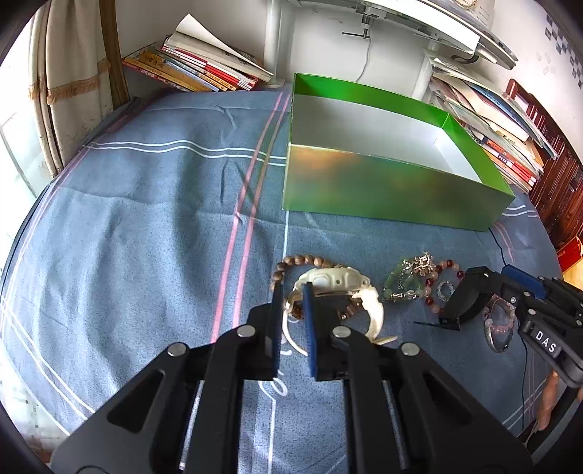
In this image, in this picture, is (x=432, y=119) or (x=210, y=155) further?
(x=432, y=119)

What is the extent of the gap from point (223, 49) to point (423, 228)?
17.05 inches

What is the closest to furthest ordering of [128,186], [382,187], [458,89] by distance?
1. [382,187]
2. [128,186]
3. [458,89]

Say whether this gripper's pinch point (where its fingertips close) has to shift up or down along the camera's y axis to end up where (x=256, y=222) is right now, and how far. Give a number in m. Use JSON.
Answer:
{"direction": "up", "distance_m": 0.042}

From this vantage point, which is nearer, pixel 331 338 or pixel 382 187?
pixel 331 338

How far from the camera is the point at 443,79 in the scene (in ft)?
0.984

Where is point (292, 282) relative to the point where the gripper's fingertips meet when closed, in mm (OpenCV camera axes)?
(1, 4, 38)

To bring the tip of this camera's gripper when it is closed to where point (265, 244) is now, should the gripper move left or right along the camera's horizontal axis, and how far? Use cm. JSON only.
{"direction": "left", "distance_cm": 2.1}

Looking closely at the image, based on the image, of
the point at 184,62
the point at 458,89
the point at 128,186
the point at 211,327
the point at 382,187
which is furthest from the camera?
the point at 184,62

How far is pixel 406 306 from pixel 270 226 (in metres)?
0.137

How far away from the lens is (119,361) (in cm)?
11.0

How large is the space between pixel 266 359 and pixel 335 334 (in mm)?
27

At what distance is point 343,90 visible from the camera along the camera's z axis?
0.280 m

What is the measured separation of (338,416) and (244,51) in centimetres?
64.1

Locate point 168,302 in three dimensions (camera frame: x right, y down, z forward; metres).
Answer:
(-0.094, 0.054, 0.147)

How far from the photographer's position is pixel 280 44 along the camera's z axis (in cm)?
39.4

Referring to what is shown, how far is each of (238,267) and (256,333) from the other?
9.9 centimetres

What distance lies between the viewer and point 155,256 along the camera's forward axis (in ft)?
0.548

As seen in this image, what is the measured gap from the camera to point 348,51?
15.41 inches

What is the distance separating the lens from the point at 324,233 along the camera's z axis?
198mm

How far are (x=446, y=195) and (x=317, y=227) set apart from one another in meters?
0.131

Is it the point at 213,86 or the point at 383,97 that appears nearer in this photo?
the point at 383,97

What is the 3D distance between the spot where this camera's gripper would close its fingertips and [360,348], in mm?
68

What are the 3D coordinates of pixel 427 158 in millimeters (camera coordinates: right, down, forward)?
(218, -116, 298)

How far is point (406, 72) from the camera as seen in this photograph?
0.401 m

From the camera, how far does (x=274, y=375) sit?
0.216 ft

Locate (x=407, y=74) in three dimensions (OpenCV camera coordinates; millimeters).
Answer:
(293, -394, 406)
